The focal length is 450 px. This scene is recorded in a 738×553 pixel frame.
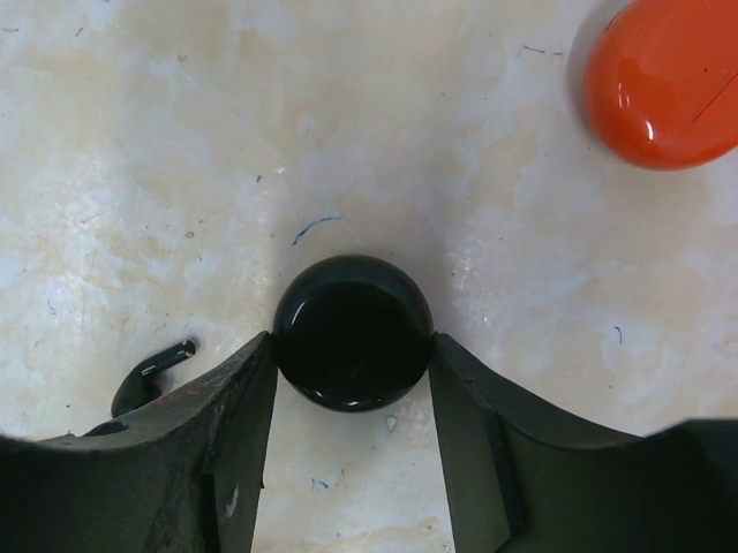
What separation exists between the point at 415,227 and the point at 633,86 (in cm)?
7.0

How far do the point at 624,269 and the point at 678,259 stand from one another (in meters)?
0.018

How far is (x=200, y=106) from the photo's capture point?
0.445 feet

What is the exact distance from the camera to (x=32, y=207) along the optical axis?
0.142 m

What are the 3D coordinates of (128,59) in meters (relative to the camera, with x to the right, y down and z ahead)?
(-0.071, -0.066, 0.133)

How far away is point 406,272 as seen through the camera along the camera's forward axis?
0.147 meters

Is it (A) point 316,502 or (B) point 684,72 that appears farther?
(A) point 316,502

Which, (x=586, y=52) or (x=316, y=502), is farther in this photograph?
(x=316, y=502)

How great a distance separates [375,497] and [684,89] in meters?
0.160

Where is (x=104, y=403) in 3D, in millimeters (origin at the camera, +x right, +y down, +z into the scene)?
(-92, 43, 156)

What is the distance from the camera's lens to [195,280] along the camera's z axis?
0.147 metres

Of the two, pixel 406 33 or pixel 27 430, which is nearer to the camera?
pixel 406 33

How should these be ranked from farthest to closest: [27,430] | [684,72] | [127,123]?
[27,430] → [127,123] → [684,72]

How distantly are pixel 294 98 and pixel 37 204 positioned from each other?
8.8 cm

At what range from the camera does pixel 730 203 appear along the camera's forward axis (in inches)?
5.64

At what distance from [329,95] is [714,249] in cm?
13.4

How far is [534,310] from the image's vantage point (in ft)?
0.493

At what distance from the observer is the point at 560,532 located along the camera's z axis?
6.2cm

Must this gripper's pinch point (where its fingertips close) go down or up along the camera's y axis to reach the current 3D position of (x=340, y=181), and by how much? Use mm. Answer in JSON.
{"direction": "up", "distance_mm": 51}

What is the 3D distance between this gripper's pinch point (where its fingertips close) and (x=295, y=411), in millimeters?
35

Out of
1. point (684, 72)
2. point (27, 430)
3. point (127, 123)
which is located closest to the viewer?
point (684, 72)

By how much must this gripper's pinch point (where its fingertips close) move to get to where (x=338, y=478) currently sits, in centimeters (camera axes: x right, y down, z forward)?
(-0.7, 5.2, 1.4)

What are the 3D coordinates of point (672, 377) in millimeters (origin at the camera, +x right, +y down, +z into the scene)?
(106, 34, 156)

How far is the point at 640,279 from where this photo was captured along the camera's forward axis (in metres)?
0.148

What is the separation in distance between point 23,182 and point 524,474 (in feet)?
0.530

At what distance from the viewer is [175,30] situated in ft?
0.431

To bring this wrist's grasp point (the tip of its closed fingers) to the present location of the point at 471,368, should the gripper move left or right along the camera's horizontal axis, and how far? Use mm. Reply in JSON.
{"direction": "right", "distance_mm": 29}
